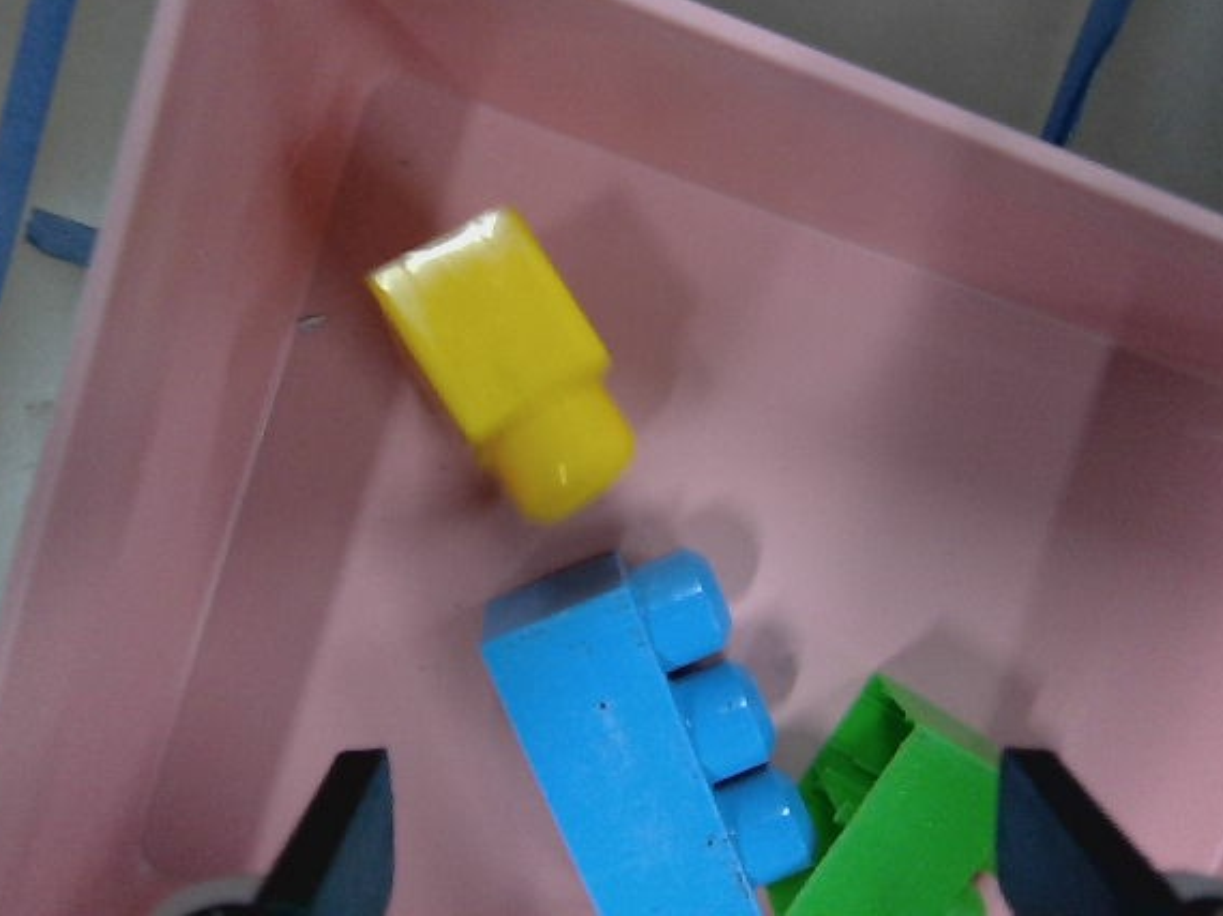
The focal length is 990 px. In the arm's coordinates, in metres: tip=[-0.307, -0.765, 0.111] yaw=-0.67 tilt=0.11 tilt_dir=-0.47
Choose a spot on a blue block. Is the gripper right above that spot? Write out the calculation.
Blue block: pixel (646, 743)
Spot straight below the gripper: (647, 623)
Offset right in the picture ≈ -0.001 m
Offset up in the picture ≈ -0.030 m
Picture right, in the arm's axes = (cos(yaw), sin(yaw)) = (cos(-0.67), sin(-0.67)) = (0.784, -0.621)
Picture up, in the arm's axes = (-sin(yaw), cos(yaw)) = (0.621, 0.784)
Move = offset right · picture right + offset up · picture up = -0.001 · (0.784, -0.621) + (-0.030) · (0.621, 0.784) = (-0.019, -0.023) m
New position = tip + move = (-0.307, -0.765) + (-0.019, -0.023) = (-0.326, -0.788) m
Length of the move = √((-0.019)² + (-0.023)²) = 0.030 m
Lined up (within 0.02 m)? 0.030 ≥ 0.02, so no
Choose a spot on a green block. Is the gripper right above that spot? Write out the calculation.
Green block: pixel (900, 788)
Spot straight below the gripper: (647, 623)
Offset right in the picture ≈ 0.062 m
Offset up in the picture ≈ -0.046 m
Picture right, in the arm's axes = (cos(yaw), sin(yaw)) = (cos(-0.67), sin(-0.67)) = (0.784, -0.621)
Picture up, in the arm's axes = (-sin(yaw), cos(yaw)) = (0.621, 0.784)
Move = offset right · picture right + offset up · picture up = 0.062 · (0.784, -0.621) + (-0.046) · (0.621, 0.784) = (0.020, -0.075) m
New position = tip + move = (-0.307, -0.765) + (0.020, -0.075) = (-0.287, -0.840) m
Length of the move = √(0.020² + (-0.075)²) = 0.078 m
Lined up (within 0.02 m)? 0.078 ≥ 0.02, so no
